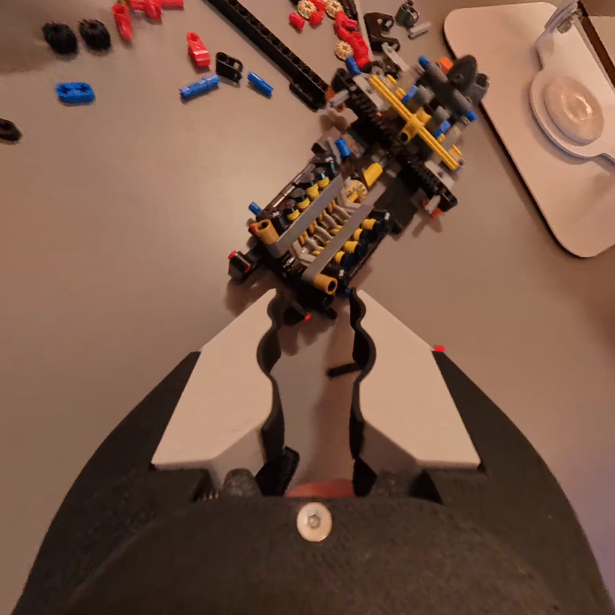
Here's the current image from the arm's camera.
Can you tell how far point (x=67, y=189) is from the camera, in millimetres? That's 145 mm.
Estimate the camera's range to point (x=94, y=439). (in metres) Point (x=94, y=439) sits about 0.123 m away.
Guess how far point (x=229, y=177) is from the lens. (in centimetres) Depth: 16.6 cm.
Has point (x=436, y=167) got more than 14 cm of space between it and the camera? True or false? true
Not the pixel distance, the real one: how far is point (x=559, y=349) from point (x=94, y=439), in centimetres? Around 27.3 cm, point to point.
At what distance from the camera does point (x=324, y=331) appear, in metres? The camera is 0.158 m from point (x=324, y=331).
